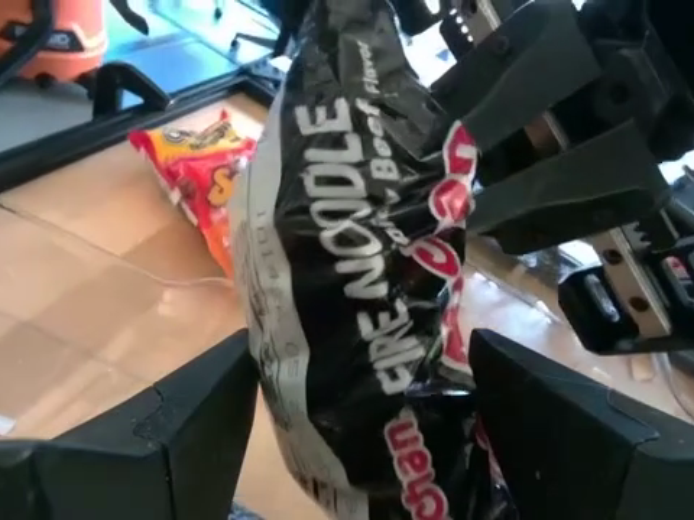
- Say the depth of pixel (380, 344). (Unit: meters) Roughly is fine.
- 0.08 m
- Say the depth of pixel (513, 348). (Unit: meters) Roughly is fine.
- 0.09 m
- Say the depth of pixel (402, 314). (Unit: meters) Roughly is fine.
- 0.08 m
- Say the depth of pixel (409, 399). (Unit: meters) Roughly is fine.
- 0.08 m
- Say the depth of pixel (6, 204). (Unit: meters) Roughly is fine.
- 0.33 m
- Say the depth of pixel (52, 252). (Unit: meters) Roughly is fine.
- 0.32 m
- From pixel (52, 252), how far is pixel (6, 204)? (Unit: meters) Roughly is fine.
- 0.06 m
